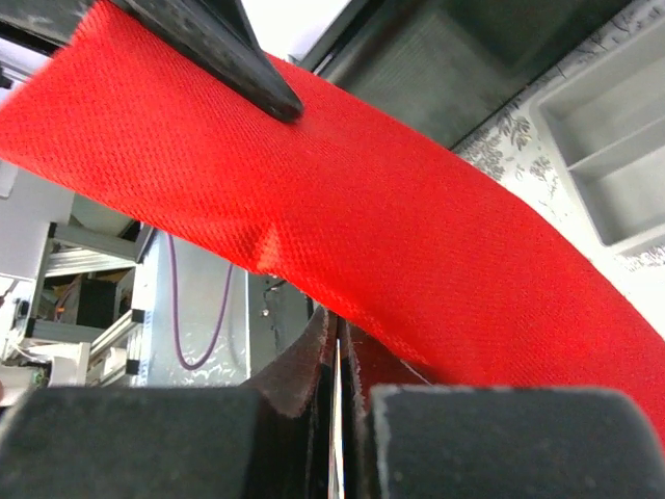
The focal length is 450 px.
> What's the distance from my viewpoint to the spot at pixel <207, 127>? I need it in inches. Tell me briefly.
Relative to the camera, the spot at pixel <207, 127> sits at a depth of 4.1 inches.
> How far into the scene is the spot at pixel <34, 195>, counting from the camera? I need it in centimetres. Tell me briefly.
The spot at pixel <34, 195> is at a depth of 222.1 centimetres.
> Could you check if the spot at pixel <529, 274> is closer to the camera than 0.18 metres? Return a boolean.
true
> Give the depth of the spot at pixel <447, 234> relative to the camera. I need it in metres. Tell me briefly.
The spot at pixel <447, 234> appears at a camera distance of 0.121 metres.
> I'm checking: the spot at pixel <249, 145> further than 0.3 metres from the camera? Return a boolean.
false
